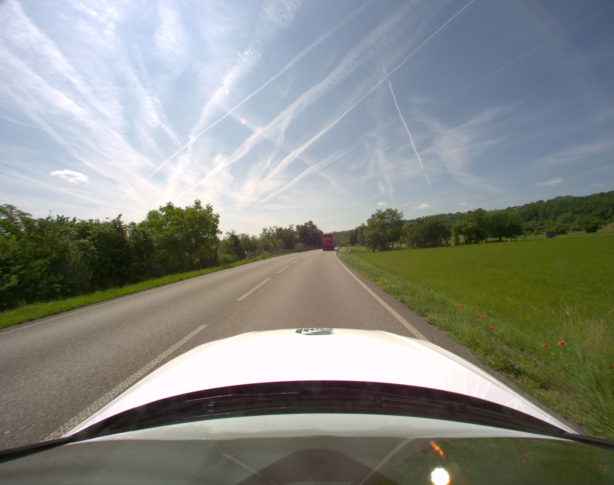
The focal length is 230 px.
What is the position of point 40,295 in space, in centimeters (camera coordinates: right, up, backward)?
(-1060, -209, -900)

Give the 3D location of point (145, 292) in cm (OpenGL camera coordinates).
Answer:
(-572, -175, -790)

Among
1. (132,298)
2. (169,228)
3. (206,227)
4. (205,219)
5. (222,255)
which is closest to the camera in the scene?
(132,298)

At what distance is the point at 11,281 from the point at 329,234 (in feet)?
162

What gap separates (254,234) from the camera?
35641mm

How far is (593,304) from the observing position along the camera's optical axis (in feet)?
24.7

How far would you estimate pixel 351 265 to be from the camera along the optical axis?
14.8 m

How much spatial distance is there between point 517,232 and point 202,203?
267 ft

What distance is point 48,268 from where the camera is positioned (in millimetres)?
8174

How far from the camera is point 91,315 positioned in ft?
17.1

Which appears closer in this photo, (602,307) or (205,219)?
(602,307)

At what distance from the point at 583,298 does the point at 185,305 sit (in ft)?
44.3

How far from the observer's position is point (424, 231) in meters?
69.6

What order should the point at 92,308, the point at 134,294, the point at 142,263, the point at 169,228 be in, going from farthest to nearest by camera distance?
the point at 169,228, the point at 142,263, the point at 134,294, the point at 92,308

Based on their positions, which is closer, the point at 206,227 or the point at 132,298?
the point at 132,298

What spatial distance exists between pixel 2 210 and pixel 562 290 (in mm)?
40858

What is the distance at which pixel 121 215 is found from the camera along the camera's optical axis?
12034 millimetres

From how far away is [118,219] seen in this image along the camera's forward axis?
12.0m

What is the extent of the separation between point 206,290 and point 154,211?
45.9 ft

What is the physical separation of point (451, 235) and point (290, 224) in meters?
46.5

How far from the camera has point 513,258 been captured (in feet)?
71.0

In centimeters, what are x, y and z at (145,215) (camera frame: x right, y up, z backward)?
(-1278, 195, -1774)

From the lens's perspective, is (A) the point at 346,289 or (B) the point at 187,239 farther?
(B) the point at 187,239
